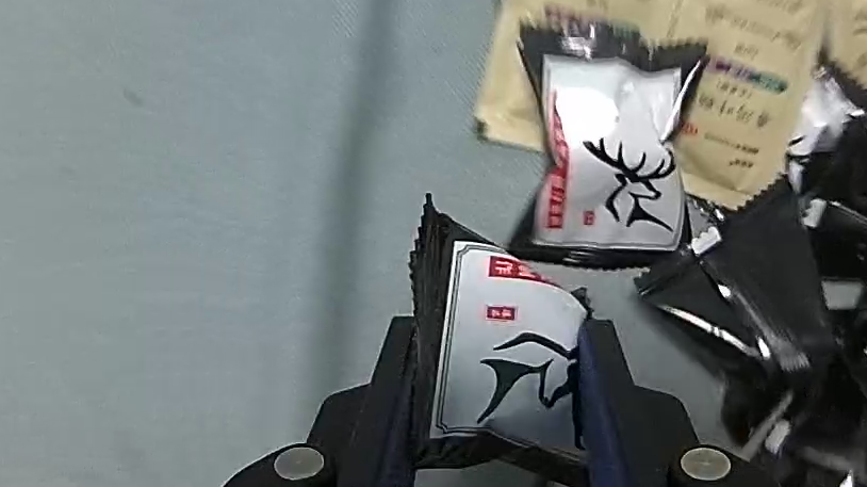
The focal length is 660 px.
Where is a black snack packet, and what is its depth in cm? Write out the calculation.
Location: (608, 92)
Edges: (588, 267), (615, 26)
Size in the image = √((615 − 588)² + (267 − 26)²) = 243 px
Physical size ≈ 6.6 cm
Distance from the camera = focal length × physical size ÷ size in the image = 660 × 6.6 ÷ 243 = 17.9 cm
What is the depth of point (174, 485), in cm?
16.4
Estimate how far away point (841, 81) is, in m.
0.177
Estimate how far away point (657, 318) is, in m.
0.185
